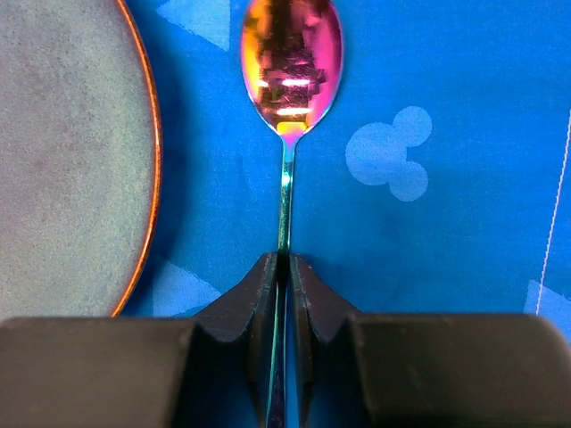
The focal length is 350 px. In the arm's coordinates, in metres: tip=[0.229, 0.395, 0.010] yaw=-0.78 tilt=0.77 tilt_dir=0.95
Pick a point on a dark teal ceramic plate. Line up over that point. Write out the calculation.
Dark teal ceramic plate: at (62, 152)
Spot straight below the gripper: (282, 261)
Offset right in the image ≈ -0.095 m
Offset up in the image ≈ 0.048 m
Image right, in the arm's axes = (cos(yaw), sin(yaw)) = (cos(-0.78), sin(-0.78)) = (0.711, -0.703)
Image up, in the arm's axes = (-sin(yaw), cos(yaw)) = (0.703, 0.711)
Move = offset right · image right + offset up · image up = -0.095 · (0.711, -0.703) + 0.048 · (0.703, 0.711) = (-0.034, 0.101) m
Target = tip + move = (0.229, 0.395) + (-0.034, 0.101) = (0.195, 0.496) m
Distance to move = √((-0.034)² + 0.101²) = 0.107 m
Lined up to begin with (within 0.02 m)? 0.107 ≥ 0.02, so no
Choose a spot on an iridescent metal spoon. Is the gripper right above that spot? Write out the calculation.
Iridescent metal spoon: at (290, 67)
Spot straight below the gripper: (282, 261)
Offset right in the image ≈ 0.006 m
Offset up in the image ≈ 0.075 m
Image right, in the arm's axes = (cos(yaw), sin(yaw)) = (cos(-0.78), sin(-0.78)) = (0.711, -0.703)
Image up, in the arm's axes = (-sin(yaw), cos(yaw)) = (0.703, 0.711)
Move = offset right · image right + offset up · image up = 0.006 · (0.711, -0.703) + 0.075 · (0.703, 0.711) = (0.057, 0.049) m
Target = tip + move = (0.229, 0.395) + (0.057, 0.049) = (0.286, 0.444) m
Distance to move = √(0.057² + 0.049²) = 0.075 m
Lined up (within 0.02 m)? 0.075 ≥ 0.02, so no
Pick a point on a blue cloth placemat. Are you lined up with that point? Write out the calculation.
Blue cloth placemat: at (446, 107)
Spot straight below the gripper: (282, 261)
Offset right in the image ≈ 0.064 m
Offset up in the image ≈ 0.060 m
Image right, in the arm's axes = (cos(yaw), sin(yaw)) = (cos(-0.78), sin(-0.78)) = (0.711, -0.703)
Image up, in the arm's axes = (-sin(yaw), cos(yaw)) = (0.703, 0.711)
Move = offset right · image right + offset up · image up = 0.064 · (0.711, -0.703) + 0.060 · (0.703, 0.711) = (0.088, -0.002) m
Target = tip + move = (0.229, 0.395) + (0.088, -0.002) = (0.317, 0.393) m
Distance to move = √(0.088² + (-0.002)²) = 0.088 m
Lined up (within 0.02 m)? 0.088 ≥ 0.02, so no
